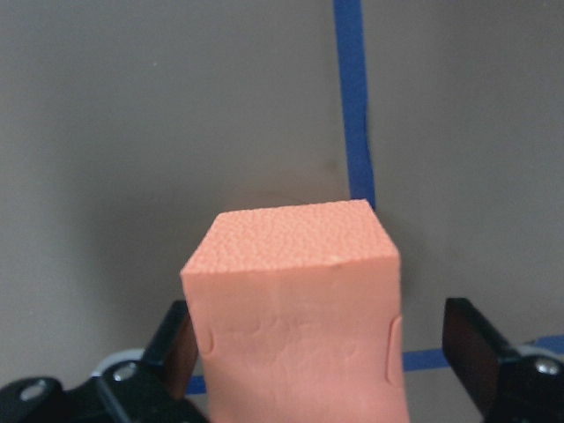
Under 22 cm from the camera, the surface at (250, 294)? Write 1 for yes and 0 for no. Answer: 1
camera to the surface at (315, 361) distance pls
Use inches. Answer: about 4.7 in
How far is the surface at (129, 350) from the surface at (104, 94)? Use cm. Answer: about 11.3 cm
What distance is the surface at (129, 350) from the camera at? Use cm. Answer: about 19.0 cm
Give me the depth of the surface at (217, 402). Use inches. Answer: about 4.9 in
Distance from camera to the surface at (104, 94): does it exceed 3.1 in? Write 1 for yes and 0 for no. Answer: 1
